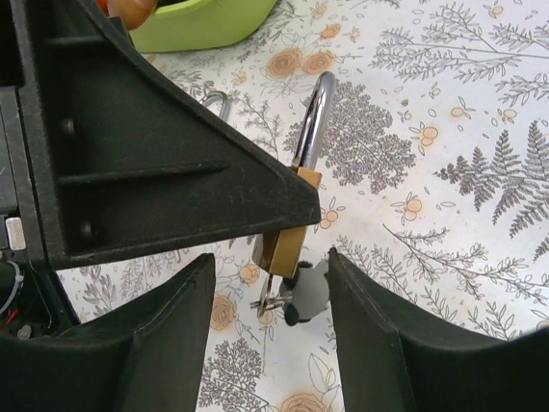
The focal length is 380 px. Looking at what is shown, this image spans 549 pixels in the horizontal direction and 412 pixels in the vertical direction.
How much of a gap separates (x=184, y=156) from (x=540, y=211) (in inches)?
8.62

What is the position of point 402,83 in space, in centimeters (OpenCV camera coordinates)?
(10.5, -10.1, 31.3)

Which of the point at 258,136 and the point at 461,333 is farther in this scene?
the point at 258,136

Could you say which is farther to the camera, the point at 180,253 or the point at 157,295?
the point at 180,253

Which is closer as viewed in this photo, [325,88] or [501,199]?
[325,88]

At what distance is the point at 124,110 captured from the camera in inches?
4.49

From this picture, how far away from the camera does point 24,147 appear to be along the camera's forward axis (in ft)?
0.32

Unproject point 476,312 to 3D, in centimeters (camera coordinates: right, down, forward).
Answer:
(11.9, 6.3, 22.0)

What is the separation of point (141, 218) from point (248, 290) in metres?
0.20

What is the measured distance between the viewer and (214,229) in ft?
0.39

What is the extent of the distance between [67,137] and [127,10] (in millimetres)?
344

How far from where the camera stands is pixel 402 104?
0.998ft

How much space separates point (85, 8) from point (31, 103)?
0.03 meters

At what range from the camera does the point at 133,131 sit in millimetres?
115

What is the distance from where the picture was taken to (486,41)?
0.29m

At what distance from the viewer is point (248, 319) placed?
0.29m

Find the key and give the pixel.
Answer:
(303, 301)

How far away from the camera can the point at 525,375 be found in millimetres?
37
